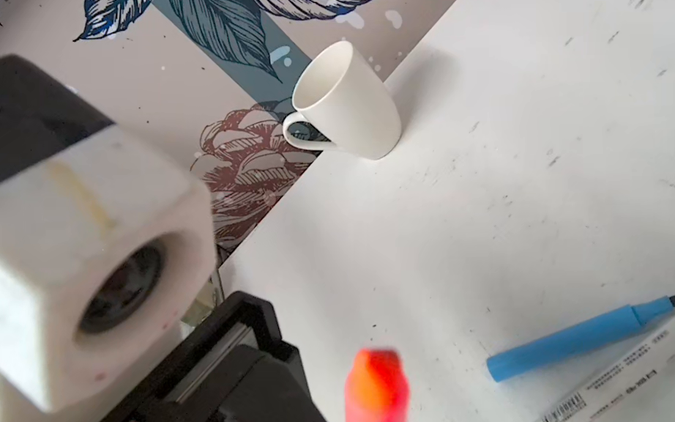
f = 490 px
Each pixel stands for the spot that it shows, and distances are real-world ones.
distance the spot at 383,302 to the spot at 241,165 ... 33 centimetres.
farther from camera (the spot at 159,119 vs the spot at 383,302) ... The spot at 159,119.
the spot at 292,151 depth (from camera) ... 69 centimetres.
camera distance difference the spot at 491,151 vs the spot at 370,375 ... 37 centimetres.
